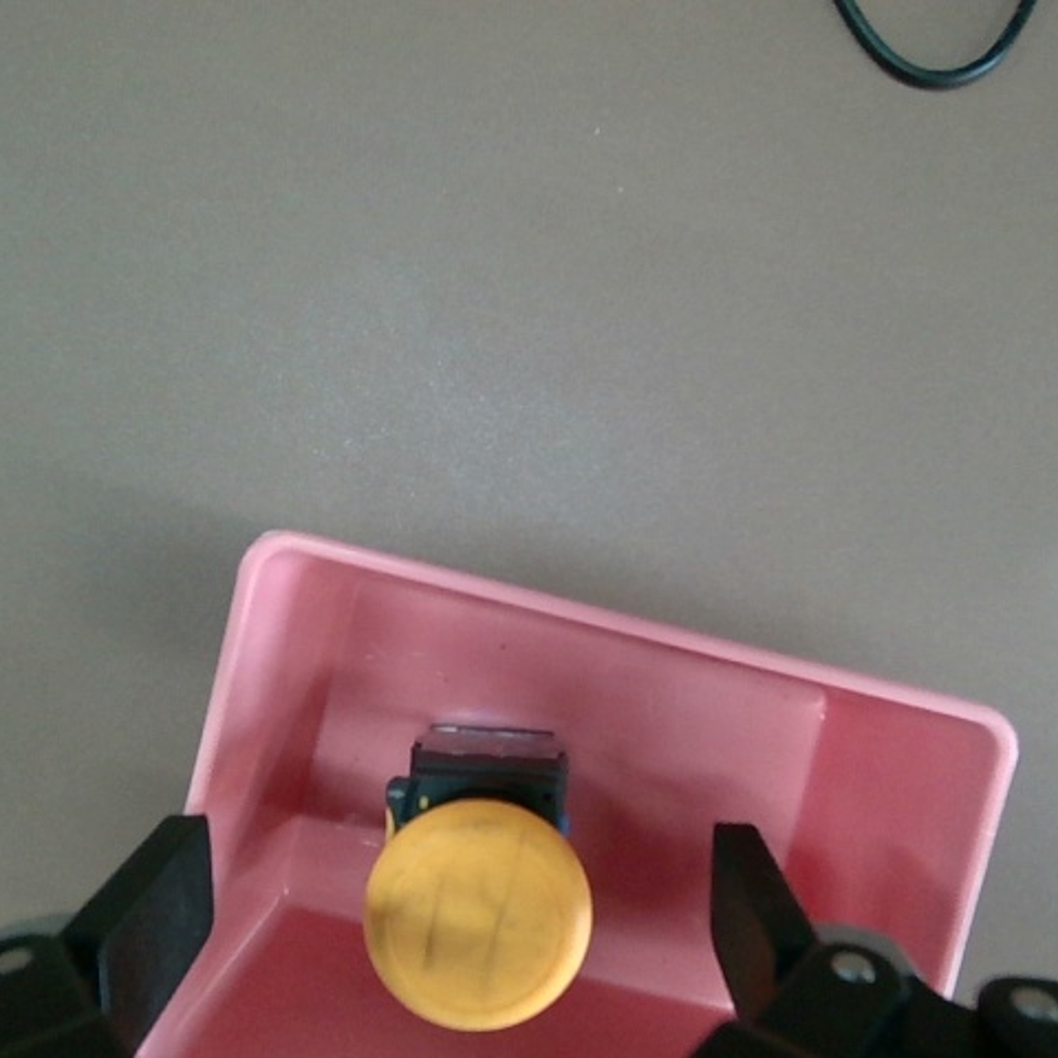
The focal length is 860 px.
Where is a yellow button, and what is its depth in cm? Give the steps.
Position in the image: (479, 904)
Opposite edges: (376, 864), (579, 966)
Apparent size = sqrt((579 - 376)**2 + (966 - 864)**2) = 227 px
Actual size ~ 3.8 cm
Depth = focal length * actual size / apparent size = 860 * 3.8 / 227 = 14.4 cm
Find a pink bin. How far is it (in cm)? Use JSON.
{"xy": [869, 781], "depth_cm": 19.5}
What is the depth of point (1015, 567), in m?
0.223
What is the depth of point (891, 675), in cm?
22.3
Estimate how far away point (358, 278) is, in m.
0.220
